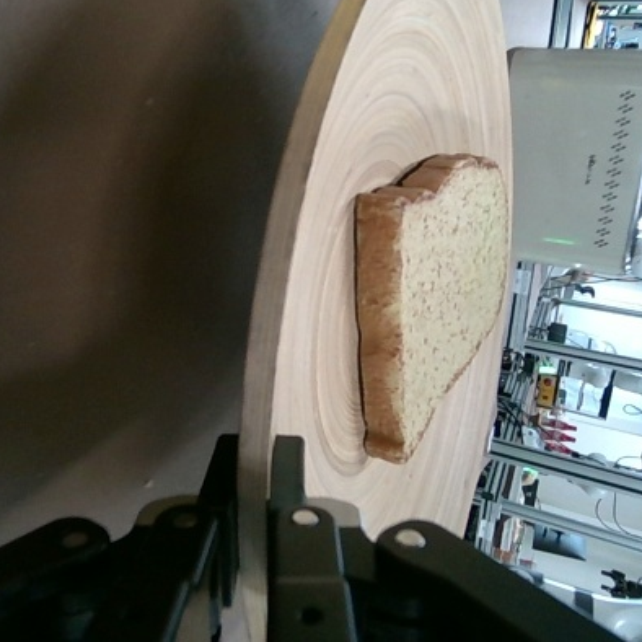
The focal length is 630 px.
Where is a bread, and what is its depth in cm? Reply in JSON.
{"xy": [432, 302], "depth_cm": 22.6}
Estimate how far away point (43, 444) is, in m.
0.167
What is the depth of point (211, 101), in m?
0.215
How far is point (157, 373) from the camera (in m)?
0.210
